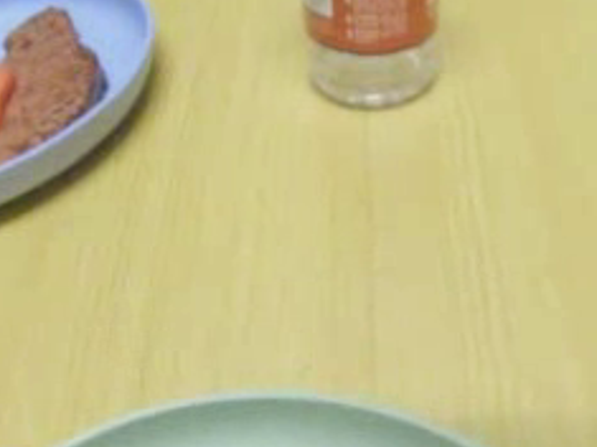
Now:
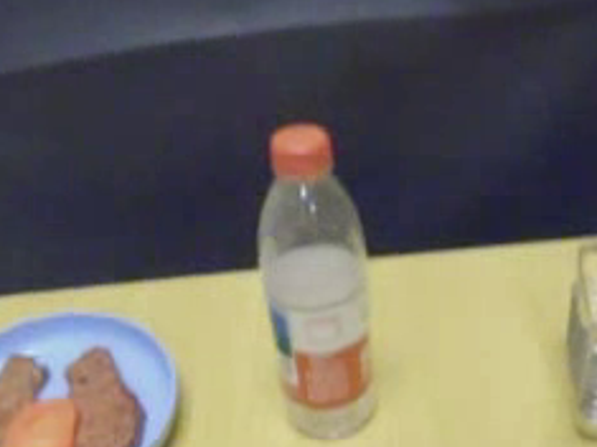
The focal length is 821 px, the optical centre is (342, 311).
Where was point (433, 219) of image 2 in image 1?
out of view
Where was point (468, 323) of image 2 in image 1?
out of view
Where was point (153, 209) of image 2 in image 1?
out of view
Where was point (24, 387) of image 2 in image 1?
out of view
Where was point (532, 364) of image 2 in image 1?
out of view
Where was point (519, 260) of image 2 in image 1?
out of view
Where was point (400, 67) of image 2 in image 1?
out of view
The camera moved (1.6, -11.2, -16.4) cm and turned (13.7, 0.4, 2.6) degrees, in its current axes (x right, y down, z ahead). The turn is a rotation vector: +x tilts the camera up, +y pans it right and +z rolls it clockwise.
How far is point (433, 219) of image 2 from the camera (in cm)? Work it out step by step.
Same point in image 1: out of view, so can't triangulate
Depth by eye: about 82.4 cm
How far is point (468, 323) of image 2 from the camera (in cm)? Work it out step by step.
Same point in image 1: out of view, so can't triangulate
Depth by eye: about 62.9 cm
